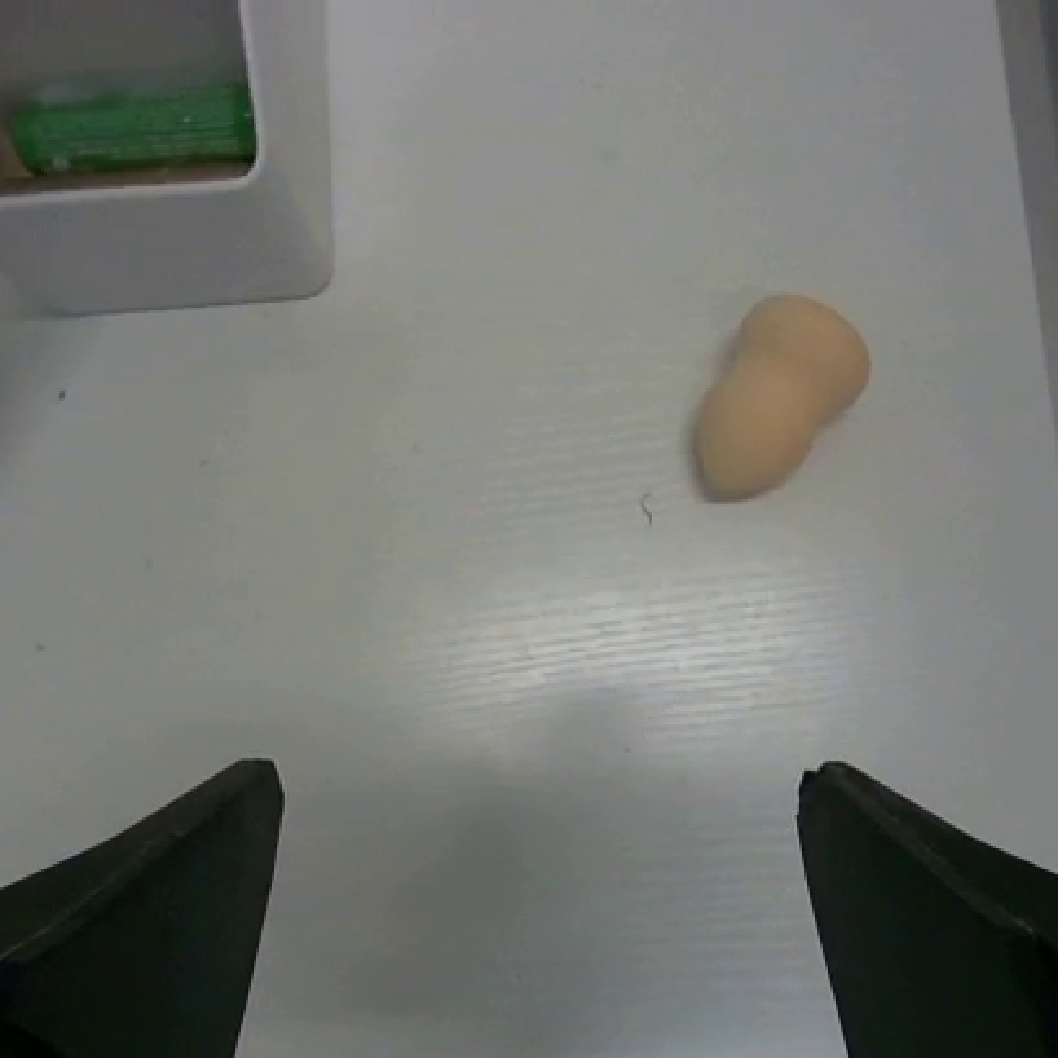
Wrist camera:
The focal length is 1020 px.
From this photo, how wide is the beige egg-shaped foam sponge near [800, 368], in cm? About 3.1 centimetres.
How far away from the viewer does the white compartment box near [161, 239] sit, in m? About 0.267 metres.
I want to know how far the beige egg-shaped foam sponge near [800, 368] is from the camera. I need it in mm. About 275 millimetres.
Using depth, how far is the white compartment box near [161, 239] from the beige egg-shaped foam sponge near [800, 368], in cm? About 17.4 centimetres.
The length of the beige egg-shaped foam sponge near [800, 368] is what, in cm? About 5.7 centimetres.
